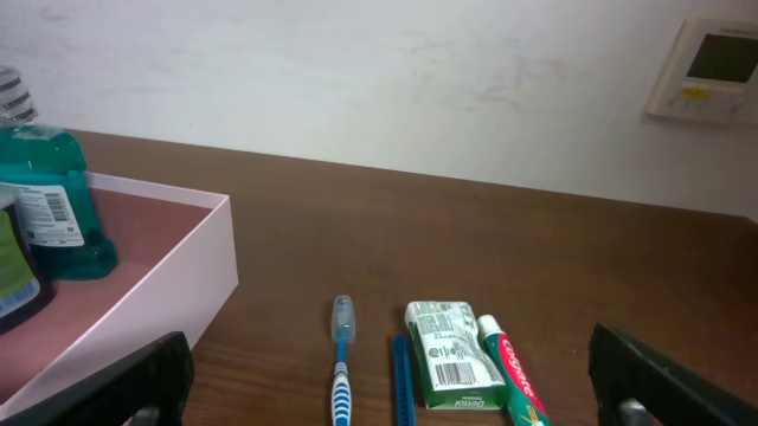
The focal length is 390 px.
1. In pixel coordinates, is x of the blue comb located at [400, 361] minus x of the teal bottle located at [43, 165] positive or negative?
positive
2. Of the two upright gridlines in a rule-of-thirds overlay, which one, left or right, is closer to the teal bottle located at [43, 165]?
left
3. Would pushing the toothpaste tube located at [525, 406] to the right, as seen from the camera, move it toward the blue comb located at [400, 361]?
no
